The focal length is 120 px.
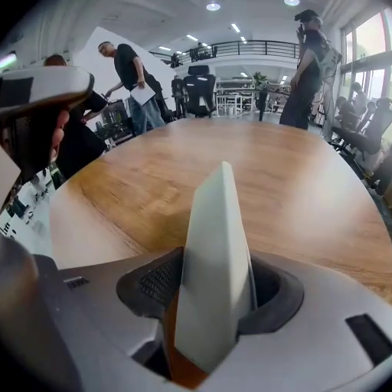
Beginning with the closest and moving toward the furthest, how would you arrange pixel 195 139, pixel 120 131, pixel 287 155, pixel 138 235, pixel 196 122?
pixel 138 235 → pixel 287 155 → pixel 195 139 → pixel 196 122 → pixel 120 131

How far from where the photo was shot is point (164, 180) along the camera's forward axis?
237 millimetres

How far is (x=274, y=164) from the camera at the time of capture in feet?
0.76

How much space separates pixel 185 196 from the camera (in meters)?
0.19

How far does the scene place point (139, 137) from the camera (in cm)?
58.1

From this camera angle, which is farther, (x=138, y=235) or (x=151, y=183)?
(x=151, y=183)

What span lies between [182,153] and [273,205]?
27.5 centimetres

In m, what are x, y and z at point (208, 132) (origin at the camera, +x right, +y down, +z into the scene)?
(0.050, -0.272, 0.457)

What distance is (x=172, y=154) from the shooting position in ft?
1.09

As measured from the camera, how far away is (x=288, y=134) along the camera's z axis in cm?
39.5

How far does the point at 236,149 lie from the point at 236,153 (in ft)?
0.09

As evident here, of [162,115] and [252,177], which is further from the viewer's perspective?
[162,115]

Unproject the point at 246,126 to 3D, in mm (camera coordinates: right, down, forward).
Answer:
(260, -370, 512)

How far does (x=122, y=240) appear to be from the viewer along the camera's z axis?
149 mm

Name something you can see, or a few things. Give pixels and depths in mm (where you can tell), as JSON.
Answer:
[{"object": "block", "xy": [217, 229]}, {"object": "tabletop", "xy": [301, 191], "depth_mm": 160}]

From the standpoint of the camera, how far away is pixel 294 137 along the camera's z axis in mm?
366

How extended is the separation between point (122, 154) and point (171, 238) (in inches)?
17.35

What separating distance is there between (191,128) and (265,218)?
0.56 m
